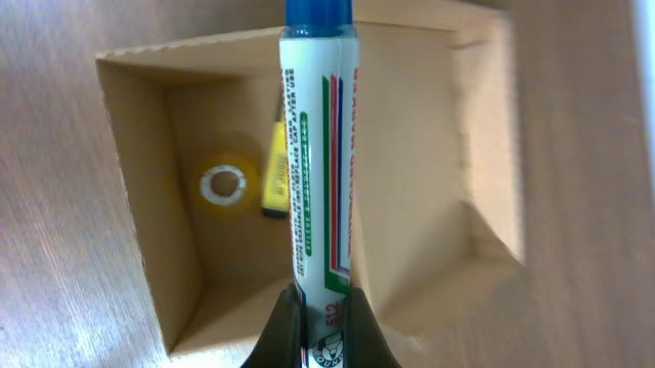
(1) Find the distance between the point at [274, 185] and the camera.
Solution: That's 295 millimetres.
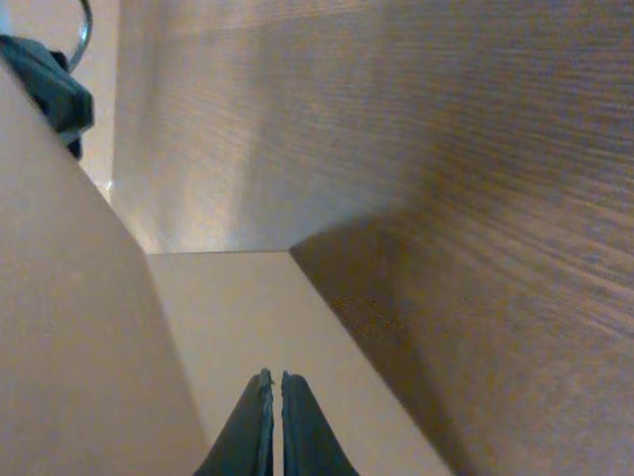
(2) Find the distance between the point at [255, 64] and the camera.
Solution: That's 335 millimetres.
